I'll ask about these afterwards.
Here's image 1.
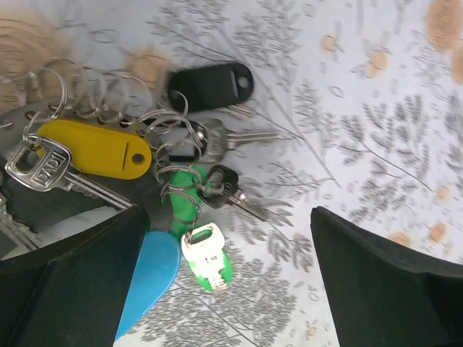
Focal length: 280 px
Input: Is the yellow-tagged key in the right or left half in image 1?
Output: left
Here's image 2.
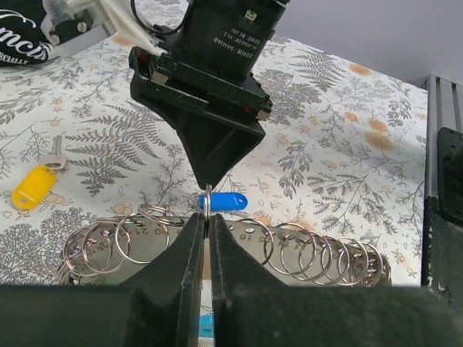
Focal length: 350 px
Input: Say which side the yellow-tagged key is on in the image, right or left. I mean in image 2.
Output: left
